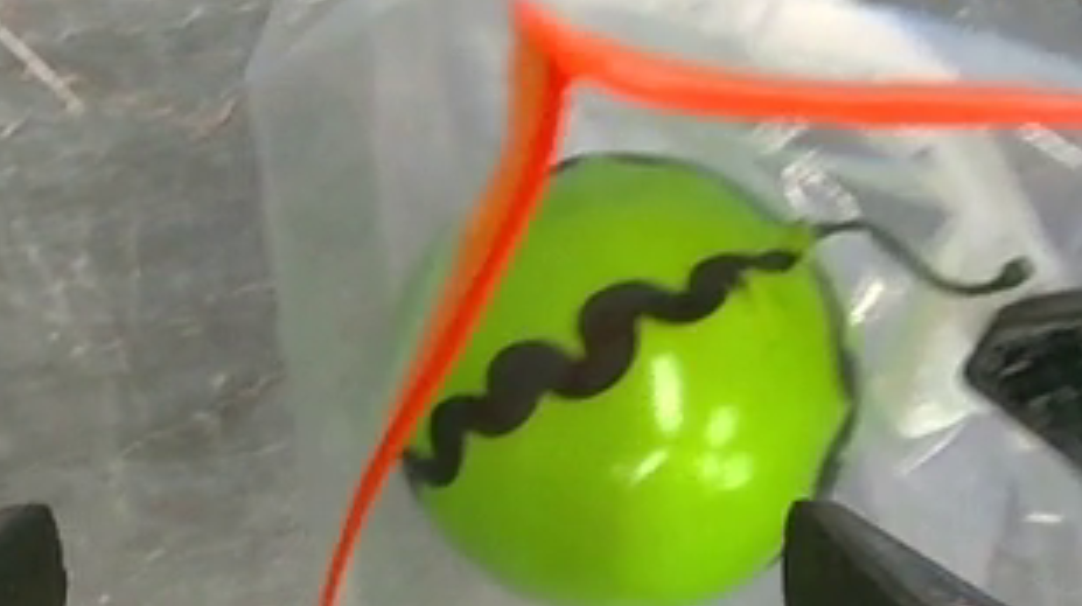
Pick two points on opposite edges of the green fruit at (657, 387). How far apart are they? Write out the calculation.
Physical size ≈ 7.3 cm
Opposite edges: (546, 602), (756, 198)
Size in the image = √((756 - 546)² + (602 - 198)²) = 455 px
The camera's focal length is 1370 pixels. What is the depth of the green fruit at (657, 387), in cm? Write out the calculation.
Depth = focal length × physical size / size in the image = 1370 × 7.3 / 455 = 22.0 cm
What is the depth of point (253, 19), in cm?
33.0
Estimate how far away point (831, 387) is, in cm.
21.4
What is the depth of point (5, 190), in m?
0.297
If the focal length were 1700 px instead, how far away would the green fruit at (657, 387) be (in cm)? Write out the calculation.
Depth = focal length × physical size / size in the image = 1700 × 7.3 / 455 = 27.3 cm
